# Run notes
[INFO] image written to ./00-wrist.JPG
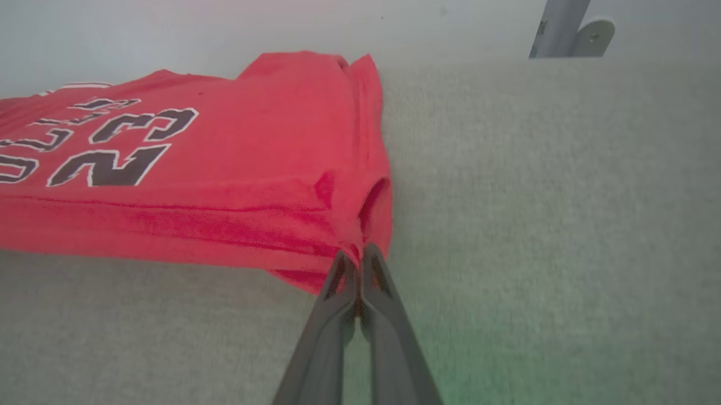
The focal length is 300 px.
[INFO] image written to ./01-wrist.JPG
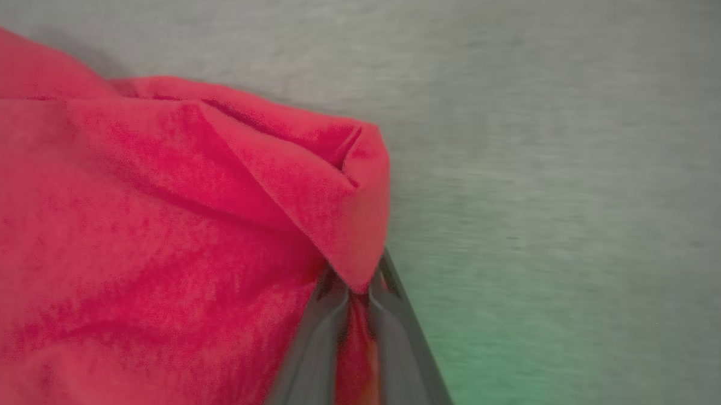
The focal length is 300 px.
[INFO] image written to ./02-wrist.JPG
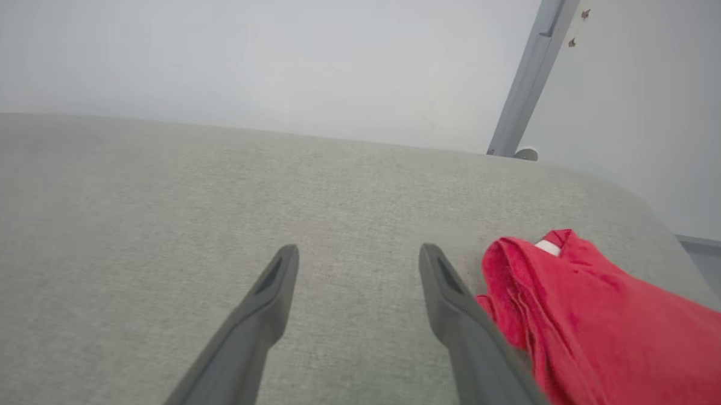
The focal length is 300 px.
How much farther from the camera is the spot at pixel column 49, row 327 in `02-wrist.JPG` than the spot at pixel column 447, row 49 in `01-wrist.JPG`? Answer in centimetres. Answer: 6.8 centimeters
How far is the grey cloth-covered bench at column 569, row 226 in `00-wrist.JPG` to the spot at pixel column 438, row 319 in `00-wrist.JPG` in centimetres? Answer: 9.7 centimeters
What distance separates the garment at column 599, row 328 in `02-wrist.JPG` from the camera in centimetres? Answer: 16.5 centimeters
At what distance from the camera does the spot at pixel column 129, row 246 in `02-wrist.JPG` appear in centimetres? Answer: 22.2 centimeters
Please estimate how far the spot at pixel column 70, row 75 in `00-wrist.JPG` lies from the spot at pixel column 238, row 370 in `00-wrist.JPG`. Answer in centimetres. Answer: 52.2 centimeters
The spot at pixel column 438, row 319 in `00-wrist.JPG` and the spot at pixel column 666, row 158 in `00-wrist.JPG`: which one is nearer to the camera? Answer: The spot at pixel column 438, row 319 in `00-wrist.JPG`
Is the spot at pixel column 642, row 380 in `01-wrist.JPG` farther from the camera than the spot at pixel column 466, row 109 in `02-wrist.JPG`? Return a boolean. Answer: False
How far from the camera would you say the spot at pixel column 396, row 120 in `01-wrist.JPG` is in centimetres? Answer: 10.9 centimeters
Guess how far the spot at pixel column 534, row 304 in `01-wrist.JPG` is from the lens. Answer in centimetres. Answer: 9.8 centimeters
